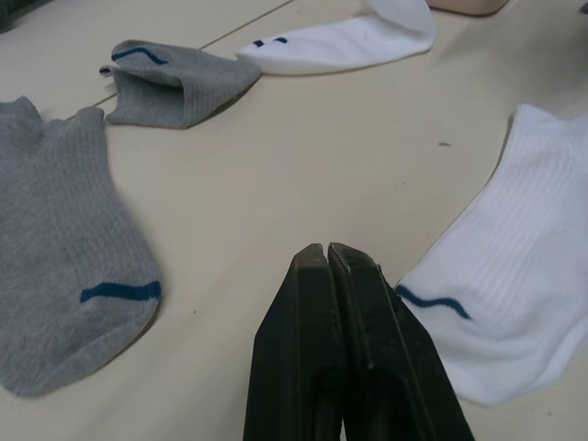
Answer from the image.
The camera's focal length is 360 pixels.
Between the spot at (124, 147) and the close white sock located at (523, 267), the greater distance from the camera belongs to the spot at (124, 147).
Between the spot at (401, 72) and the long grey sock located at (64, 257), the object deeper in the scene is the spot at (401, 72).
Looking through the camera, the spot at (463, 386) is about 138 millimetres away.
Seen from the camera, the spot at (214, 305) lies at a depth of 168 millimetres.
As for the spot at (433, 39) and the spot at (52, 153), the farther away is the spot at (433, 39).
